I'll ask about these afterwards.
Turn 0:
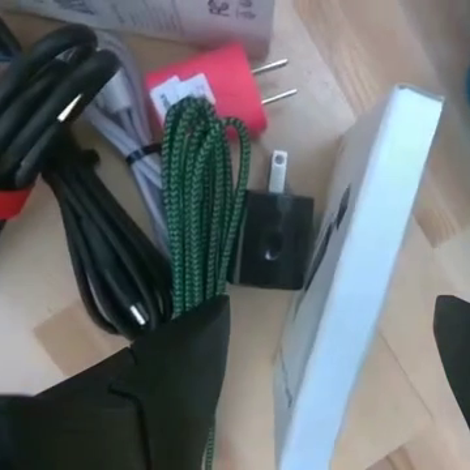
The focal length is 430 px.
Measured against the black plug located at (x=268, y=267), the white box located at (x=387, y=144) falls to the right in the image.
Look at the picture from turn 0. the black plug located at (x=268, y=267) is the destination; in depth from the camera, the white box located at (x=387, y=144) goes farther
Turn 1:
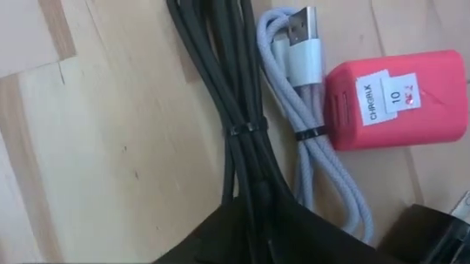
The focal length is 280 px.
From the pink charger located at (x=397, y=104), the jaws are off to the left as seen in the photo.
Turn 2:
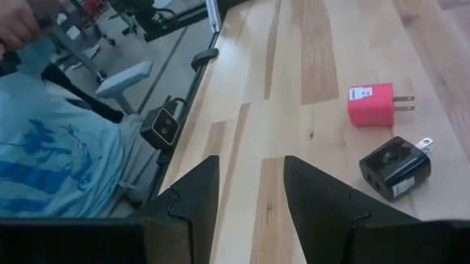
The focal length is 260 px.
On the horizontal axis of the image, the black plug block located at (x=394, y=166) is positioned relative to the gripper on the right.
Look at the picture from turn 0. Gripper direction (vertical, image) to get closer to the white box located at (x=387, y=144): up.
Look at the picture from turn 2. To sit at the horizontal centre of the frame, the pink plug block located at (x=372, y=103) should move left.
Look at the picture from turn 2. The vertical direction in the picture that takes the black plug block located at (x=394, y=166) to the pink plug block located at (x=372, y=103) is up.
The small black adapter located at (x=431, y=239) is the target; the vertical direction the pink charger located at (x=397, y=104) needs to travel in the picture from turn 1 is down.
